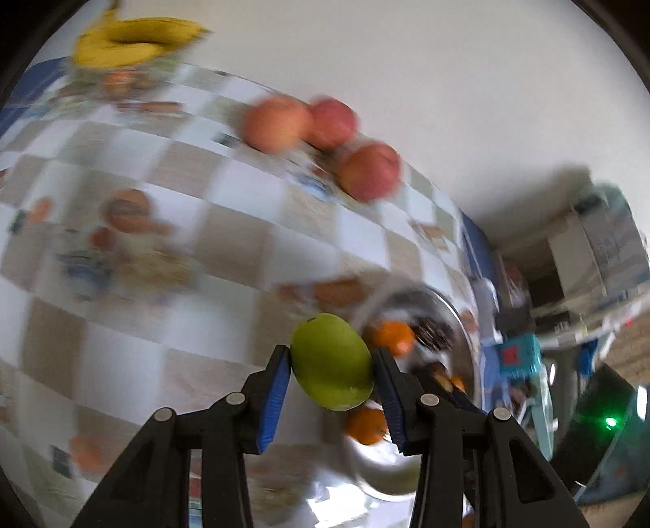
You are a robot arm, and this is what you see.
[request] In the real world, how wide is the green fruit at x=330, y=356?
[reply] 3.7 centimeters.
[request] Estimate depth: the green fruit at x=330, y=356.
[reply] 10.8 centimeters.
